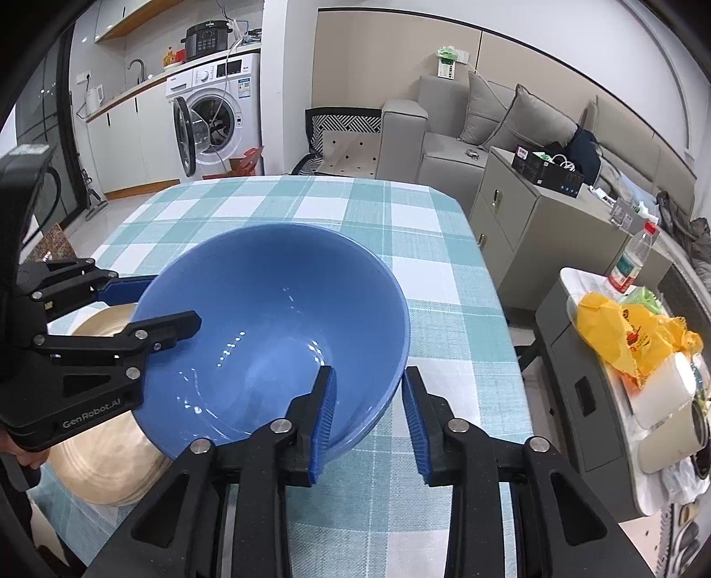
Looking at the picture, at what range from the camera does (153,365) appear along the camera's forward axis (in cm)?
12.9

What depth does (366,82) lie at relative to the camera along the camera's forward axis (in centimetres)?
132.3

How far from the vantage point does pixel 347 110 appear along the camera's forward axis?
57.93 inches

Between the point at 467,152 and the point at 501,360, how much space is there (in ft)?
3.93

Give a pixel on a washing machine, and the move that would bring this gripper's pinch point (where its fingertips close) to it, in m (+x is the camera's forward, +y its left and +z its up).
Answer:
(213, 111), offset (0.881, 0.842, 1.103)

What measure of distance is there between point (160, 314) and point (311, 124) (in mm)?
1870

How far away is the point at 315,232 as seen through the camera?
0.613 feet

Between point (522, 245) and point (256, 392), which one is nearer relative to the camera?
point (256, 392)

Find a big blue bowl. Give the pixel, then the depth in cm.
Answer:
(276, 320), 20.6 cm

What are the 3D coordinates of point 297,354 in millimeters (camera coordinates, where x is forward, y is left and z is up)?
(197, 53, -35)

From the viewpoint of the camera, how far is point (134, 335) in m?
0.10

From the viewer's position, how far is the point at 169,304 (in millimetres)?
151

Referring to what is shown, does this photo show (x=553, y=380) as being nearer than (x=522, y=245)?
Yes

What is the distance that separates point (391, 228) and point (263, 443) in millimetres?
364

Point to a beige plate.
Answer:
(102, 466)

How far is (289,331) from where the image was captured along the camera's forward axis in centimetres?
20.4

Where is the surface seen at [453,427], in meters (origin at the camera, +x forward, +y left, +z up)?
(0.077, -0.027, -0.038)

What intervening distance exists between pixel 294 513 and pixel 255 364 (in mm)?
116

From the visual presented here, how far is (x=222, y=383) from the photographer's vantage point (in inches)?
6.68

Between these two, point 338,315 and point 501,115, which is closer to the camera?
point 338,315
